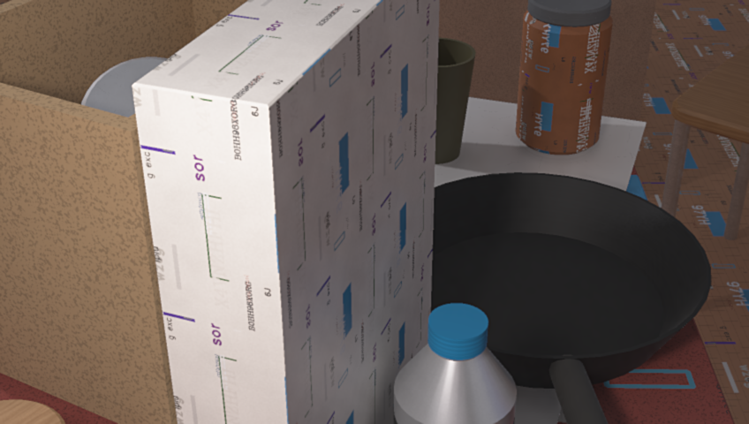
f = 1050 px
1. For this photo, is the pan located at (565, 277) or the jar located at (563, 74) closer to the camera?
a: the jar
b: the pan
b: the pan
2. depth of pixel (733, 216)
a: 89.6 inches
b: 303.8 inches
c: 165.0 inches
a: 89.6 inches
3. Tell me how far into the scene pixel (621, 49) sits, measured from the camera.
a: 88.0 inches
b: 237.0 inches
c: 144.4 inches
a: 88.0 inches
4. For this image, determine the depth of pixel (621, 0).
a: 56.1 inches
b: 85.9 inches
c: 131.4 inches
b: 85.9 inches
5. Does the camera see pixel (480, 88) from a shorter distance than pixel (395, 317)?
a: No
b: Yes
a: No
